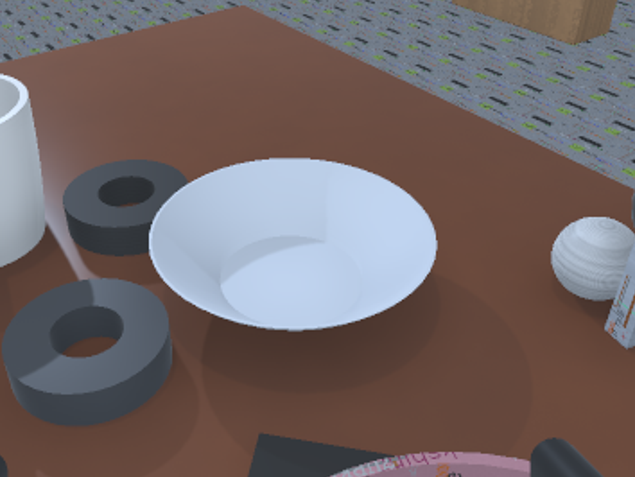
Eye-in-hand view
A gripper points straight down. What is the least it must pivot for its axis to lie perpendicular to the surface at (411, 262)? ~45°
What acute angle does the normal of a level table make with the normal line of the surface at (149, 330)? ~0°
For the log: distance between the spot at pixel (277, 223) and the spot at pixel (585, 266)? ~0.153m
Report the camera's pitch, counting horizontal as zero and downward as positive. ~36°
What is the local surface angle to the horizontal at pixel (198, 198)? ~46°
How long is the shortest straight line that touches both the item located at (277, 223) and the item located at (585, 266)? ~0.060m
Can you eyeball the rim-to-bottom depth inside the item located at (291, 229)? ~0.030m
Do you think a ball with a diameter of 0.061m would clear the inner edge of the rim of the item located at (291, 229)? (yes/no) yes
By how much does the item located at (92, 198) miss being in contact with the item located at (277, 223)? ~0.016m
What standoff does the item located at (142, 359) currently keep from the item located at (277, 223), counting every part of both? ~0.011m
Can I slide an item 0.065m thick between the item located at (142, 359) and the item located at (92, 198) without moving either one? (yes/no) no
